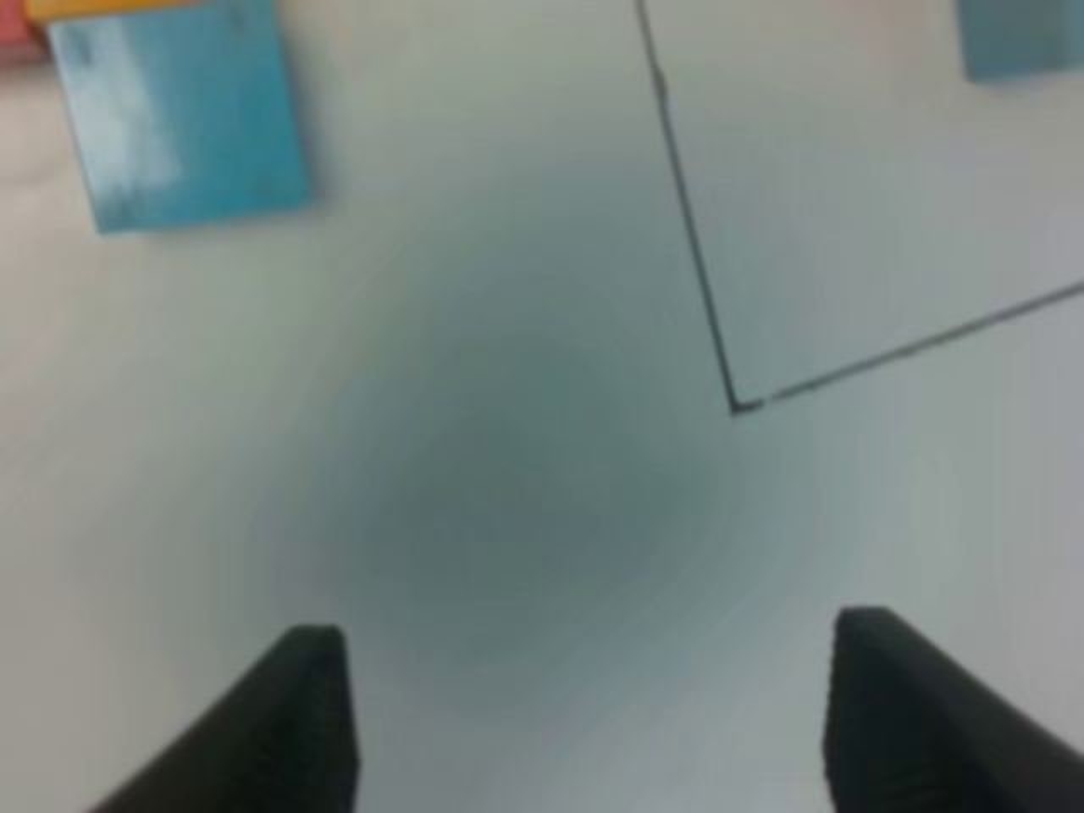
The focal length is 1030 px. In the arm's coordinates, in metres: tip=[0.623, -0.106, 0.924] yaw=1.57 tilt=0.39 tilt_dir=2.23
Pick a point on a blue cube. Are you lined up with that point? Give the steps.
Blue cube: at (178, 110)
Where the gripper would land: (349, 435)
Error right in the picture ≈ -0.038 m
Error up in the picture ≈ 0.073 m
Picture right, in the arm's axes = (cos(yaw), sin(yaw)) = (cos(1.57), sin(1.57)) = (0.001, 1.000)
Picture up, in the arm's axes = (-sin(yaw), cos(yaw)) = (-1.000, 0.001)
Move = error right · picture right + error up · picture up = -0.038 · (0.001, 1.000) + 0.073 · (-1.000, 0.001) = (-0.073, -0.038) m
New position = tip + move = (0.623, -0.106) + (-0.073, -0.038) = (0.550, -0.144) m
Distance to move = √((-0.073)² + (-0.038)²) = 0.082 m
Lined up (within 0.02 m)? 0.082 ≥ 0.02, so no
